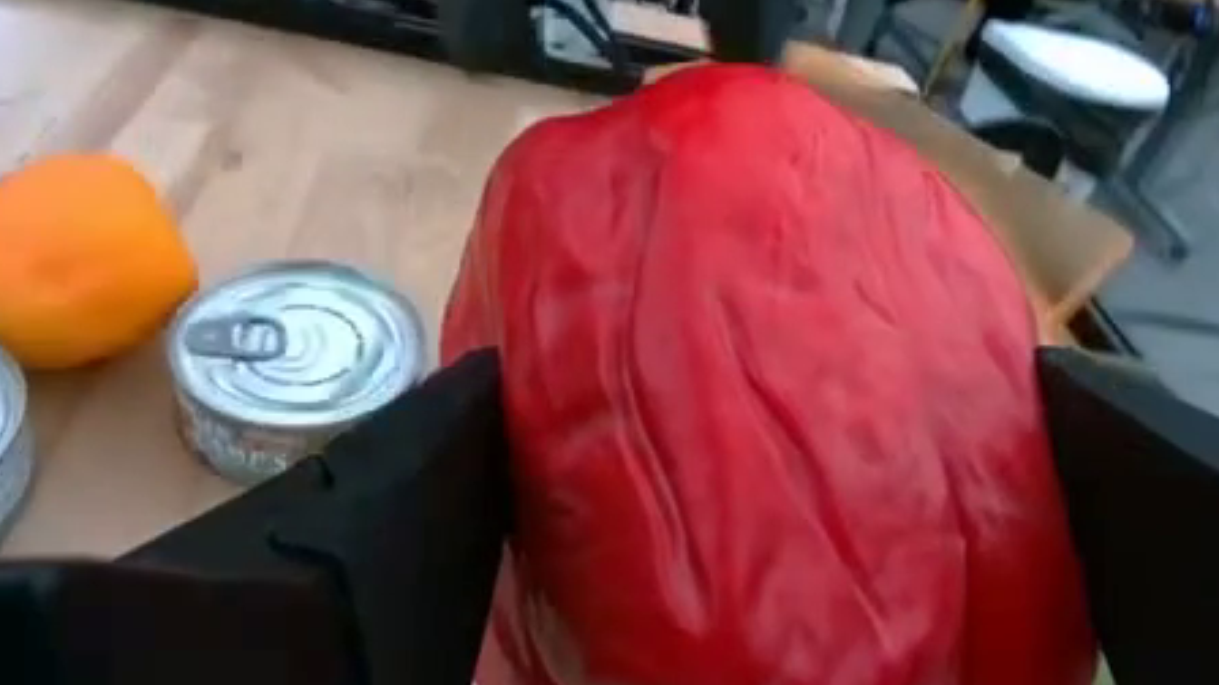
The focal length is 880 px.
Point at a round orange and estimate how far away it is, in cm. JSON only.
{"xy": [69, 275], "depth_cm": 28.3}
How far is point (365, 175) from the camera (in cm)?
45.8
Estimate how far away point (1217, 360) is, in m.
2.287
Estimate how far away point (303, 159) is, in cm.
45.3
